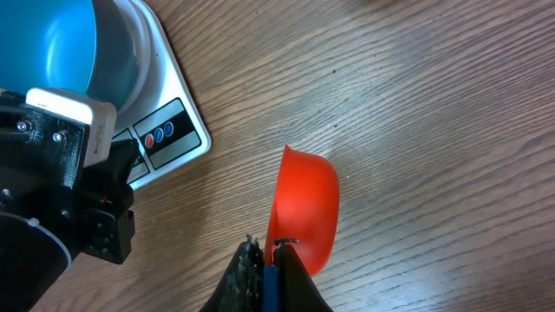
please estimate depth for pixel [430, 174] Around 9.6 in.
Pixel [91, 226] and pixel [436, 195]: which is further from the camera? Pixel [436, 195] lies farther out.
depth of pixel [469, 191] About 9.3 in.
